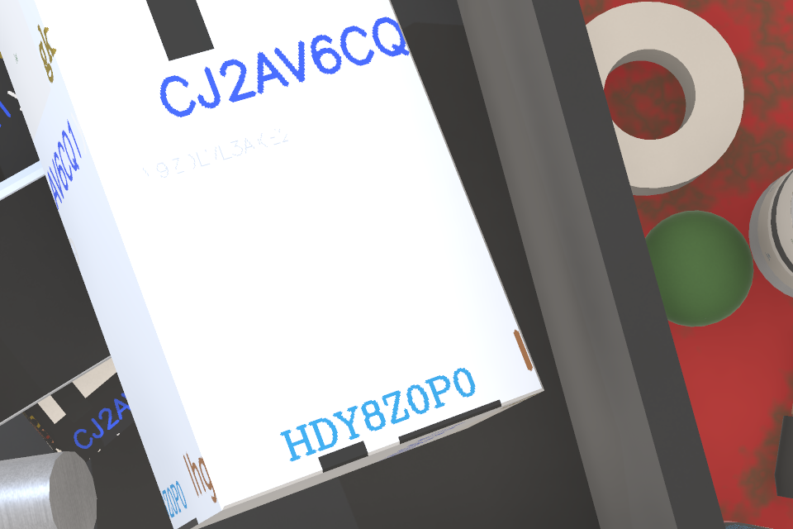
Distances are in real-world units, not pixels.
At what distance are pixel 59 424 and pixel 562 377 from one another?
171mm

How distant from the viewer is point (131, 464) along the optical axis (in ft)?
2.067

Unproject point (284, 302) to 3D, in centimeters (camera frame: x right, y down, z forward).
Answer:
(-3.0, 1.0, 48.2)

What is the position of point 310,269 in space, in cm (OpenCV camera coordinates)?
(-2.3, 0.1, 48.6)

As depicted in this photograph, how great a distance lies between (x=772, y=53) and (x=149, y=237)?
27.5 cm

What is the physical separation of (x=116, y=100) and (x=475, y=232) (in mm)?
104

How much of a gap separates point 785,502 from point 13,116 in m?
0.295

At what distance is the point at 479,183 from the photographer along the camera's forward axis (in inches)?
25.28

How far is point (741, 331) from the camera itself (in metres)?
0.641

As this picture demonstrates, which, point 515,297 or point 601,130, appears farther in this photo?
point 515,297

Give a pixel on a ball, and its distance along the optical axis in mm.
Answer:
(700, 267), 603 mm

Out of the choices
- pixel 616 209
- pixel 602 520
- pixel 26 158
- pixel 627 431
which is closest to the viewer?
pixel 616 209

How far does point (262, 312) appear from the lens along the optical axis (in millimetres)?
480

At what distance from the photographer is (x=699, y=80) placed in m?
0.631

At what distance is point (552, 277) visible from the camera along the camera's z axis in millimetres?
584

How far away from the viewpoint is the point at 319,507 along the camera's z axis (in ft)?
2.066

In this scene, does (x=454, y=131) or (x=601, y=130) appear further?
(x=454, y=131)

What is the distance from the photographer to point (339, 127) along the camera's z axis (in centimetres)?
49.9
